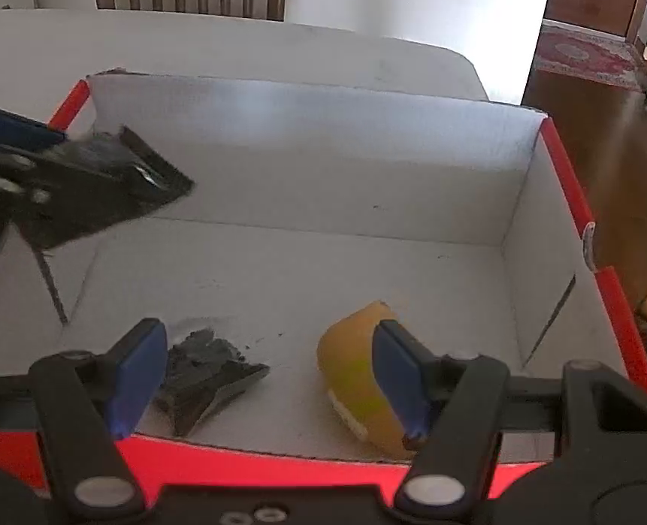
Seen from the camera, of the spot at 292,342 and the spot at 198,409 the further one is the spot at 292,342.
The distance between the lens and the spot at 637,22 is 255.8 cm.
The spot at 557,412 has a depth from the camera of 8.8 cm.
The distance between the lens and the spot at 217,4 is 118.7 cm.
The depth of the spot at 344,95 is 30.3 cm.
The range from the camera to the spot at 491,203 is 34.8 cm.
